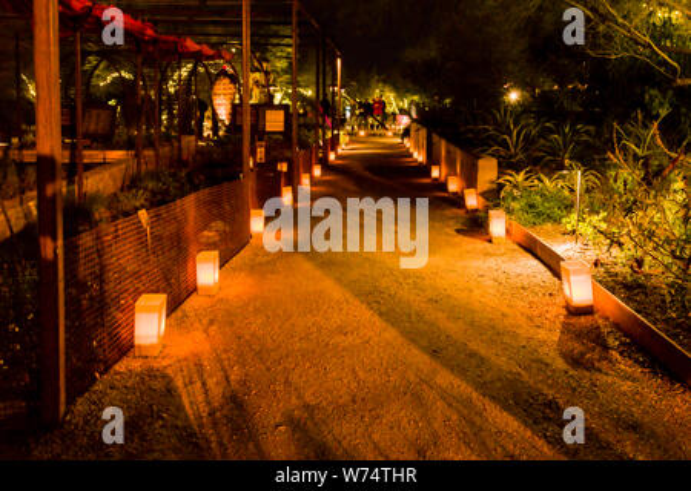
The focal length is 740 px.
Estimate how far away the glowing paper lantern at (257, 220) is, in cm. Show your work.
Opposite edges: (256, 209), (256, 233)
True size ~ 40.1 cm
Apparent size = 233 - 209 = 24 px
Depth = focal length * true size / apparent size = 740 * 40.1 / 24 = 1236.4 cm
